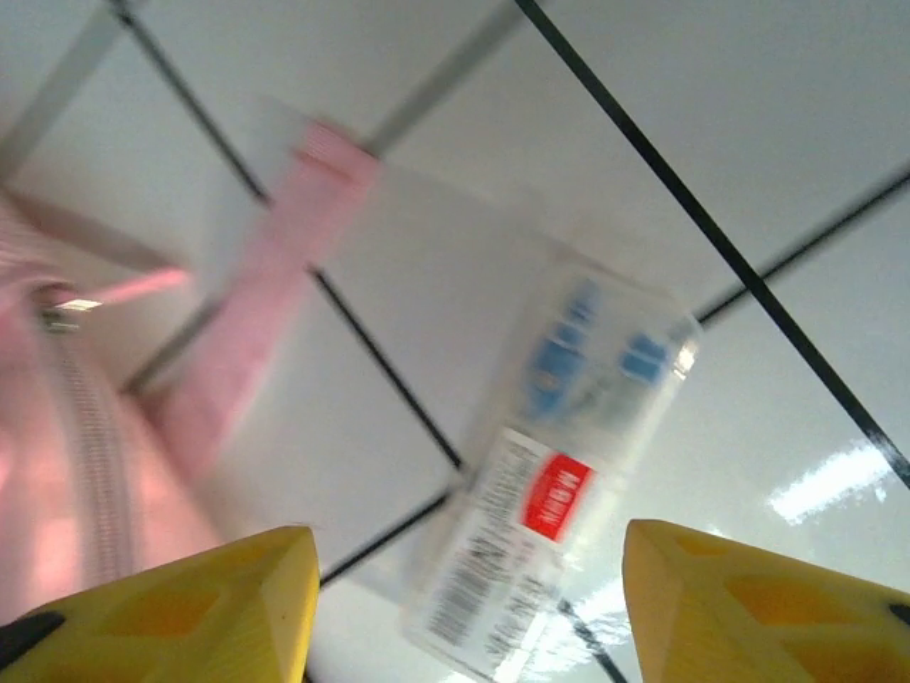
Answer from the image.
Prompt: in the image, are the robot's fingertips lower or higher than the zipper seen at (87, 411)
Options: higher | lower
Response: lower

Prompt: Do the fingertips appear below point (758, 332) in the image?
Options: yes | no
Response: yes

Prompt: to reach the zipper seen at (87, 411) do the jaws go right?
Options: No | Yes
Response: No

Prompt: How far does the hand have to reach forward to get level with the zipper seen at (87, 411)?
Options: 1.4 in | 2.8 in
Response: 2.8 in

